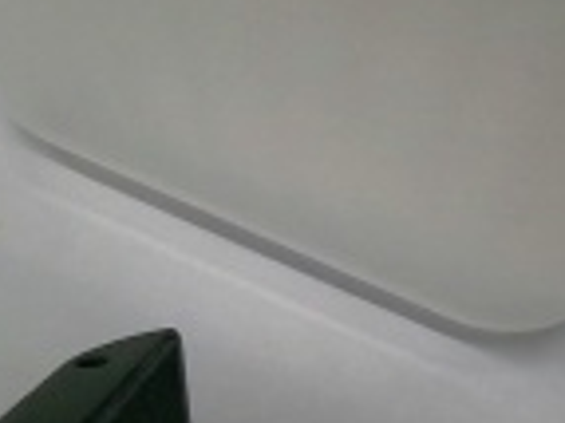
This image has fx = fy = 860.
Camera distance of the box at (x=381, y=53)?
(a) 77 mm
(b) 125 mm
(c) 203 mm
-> b
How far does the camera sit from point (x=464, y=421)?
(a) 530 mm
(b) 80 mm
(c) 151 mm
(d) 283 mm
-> c
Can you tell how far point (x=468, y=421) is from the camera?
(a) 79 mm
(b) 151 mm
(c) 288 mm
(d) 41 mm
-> b
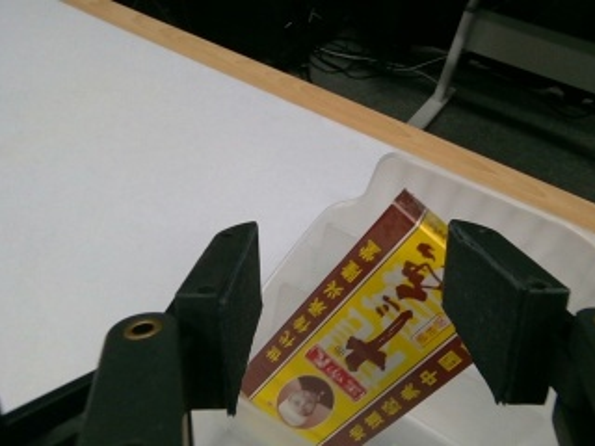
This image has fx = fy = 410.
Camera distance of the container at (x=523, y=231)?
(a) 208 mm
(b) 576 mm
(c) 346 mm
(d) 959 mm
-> a
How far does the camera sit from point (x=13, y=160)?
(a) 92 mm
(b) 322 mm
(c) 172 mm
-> b
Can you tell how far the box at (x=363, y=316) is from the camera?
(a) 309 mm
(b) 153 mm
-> b
